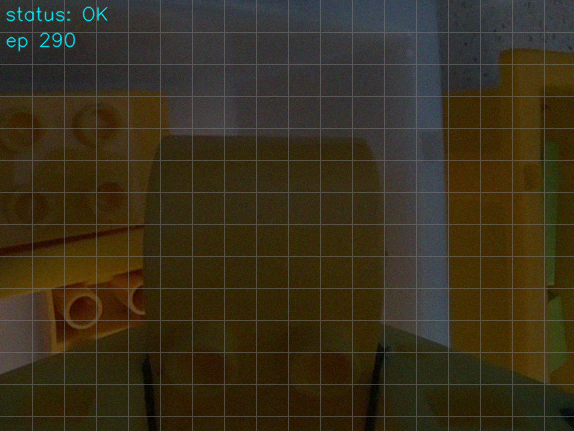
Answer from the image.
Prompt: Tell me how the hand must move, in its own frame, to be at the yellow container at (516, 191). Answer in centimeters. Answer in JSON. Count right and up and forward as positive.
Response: {"right_cm": 6.9, "up_cm": 0.4, "forward_cm": 5.3}

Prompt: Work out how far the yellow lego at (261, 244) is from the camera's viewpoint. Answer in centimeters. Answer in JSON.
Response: {"estimate_cm": 6.8}

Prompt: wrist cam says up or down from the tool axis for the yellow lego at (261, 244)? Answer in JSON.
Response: {"estimate": "up"}

